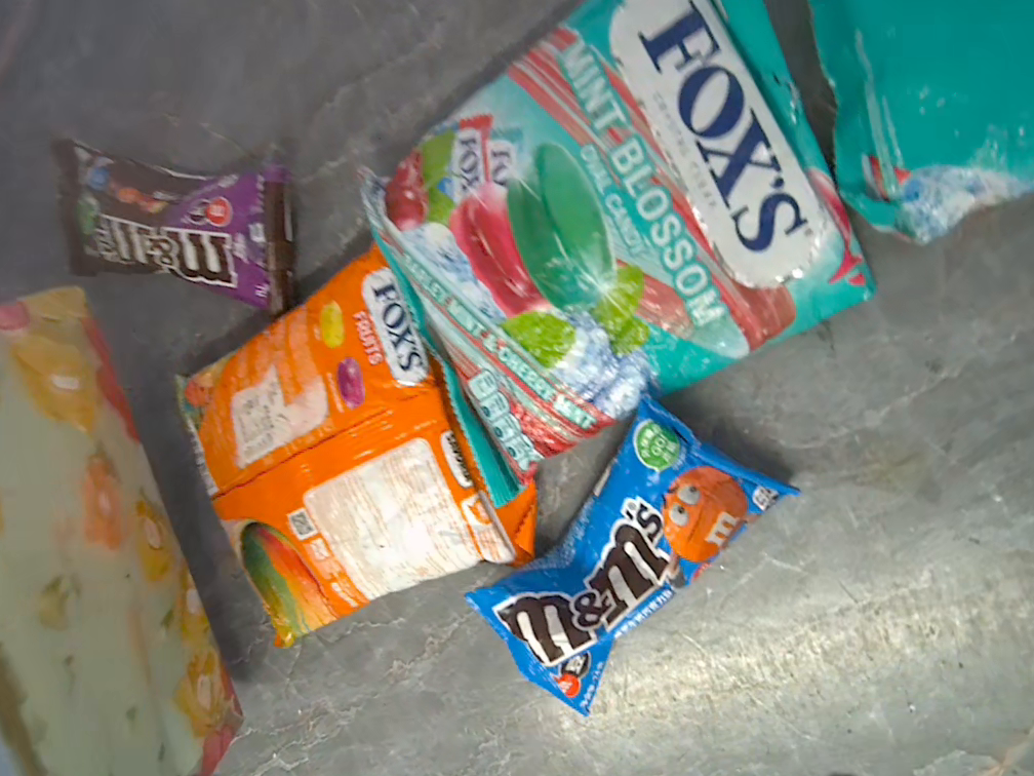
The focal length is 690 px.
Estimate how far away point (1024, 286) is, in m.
0.216
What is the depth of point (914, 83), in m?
0.193
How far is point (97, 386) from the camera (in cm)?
29.7
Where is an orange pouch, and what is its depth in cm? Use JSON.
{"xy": [355, 509], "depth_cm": 27.8}
